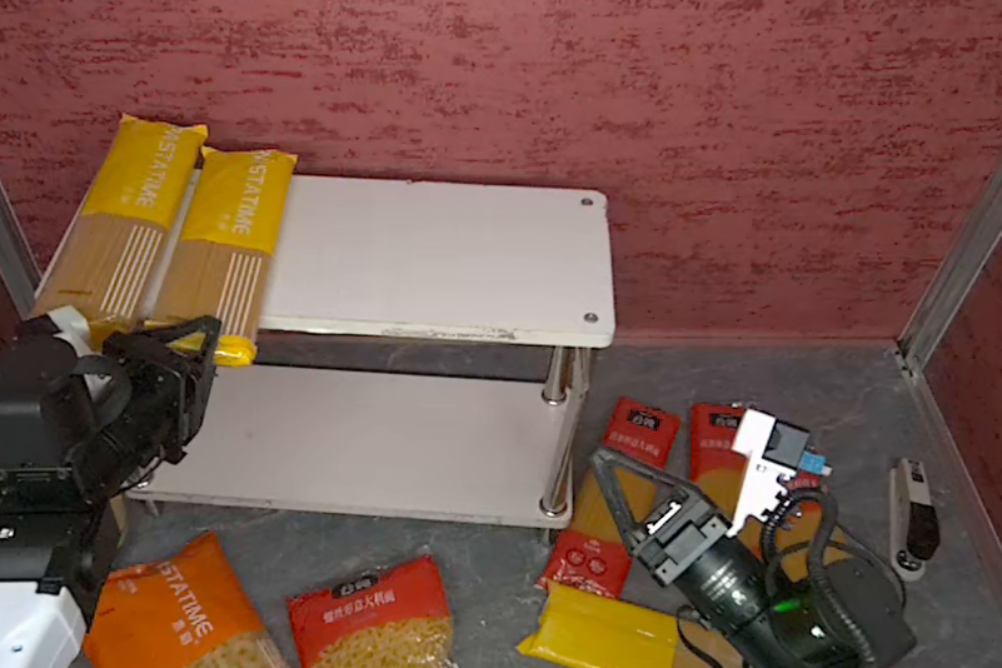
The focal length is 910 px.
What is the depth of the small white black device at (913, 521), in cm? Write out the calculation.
Edges: (913, 459), (913, 583)
Real size ~ 14.6 cm
Apparent size = 583 - 459 = 124 px
Distance from the camera = focal length * real size / apparent size = 910 * 14.6 / 124 = 107.1 cm
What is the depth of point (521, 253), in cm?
82.2
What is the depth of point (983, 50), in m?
0.952
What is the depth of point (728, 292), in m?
1.202
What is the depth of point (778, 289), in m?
1.194
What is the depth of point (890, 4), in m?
0.906
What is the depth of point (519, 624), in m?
0.971
